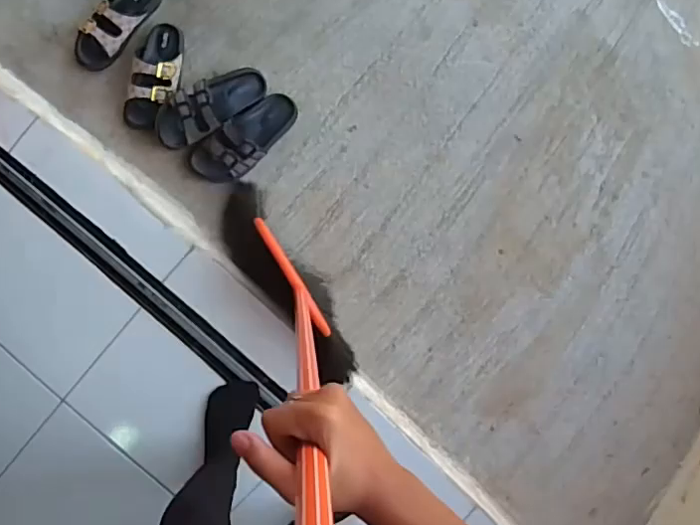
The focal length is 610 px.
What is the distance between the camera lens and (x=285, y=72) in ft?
4.098

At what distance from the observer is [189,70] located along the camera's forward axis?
3.821ft

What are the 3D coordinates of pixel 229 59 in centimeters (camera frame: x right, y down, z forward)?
(-22.8, -42.6, 121.4)

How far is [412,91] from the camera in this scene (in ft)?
4.279

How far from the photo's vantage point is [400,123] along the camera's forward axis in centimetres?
129.3

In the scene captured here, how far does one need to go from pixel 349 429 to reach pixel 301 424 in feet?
0.102

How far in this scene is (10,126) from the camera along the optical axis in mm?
1022

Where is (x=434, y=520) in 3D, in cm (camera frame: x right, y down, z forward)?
(6.1, 15.7, 36.1)

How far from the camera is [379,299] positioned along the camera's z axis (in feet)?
4.116

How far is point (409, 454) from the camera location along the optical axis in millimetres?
1157

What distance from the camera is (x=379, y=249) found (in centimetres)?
125.8

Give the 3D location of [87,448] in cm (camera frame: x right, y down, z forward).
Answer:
(-49.2, 35.4, 105.0)

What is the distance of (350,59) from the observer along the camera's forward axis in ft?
4.192
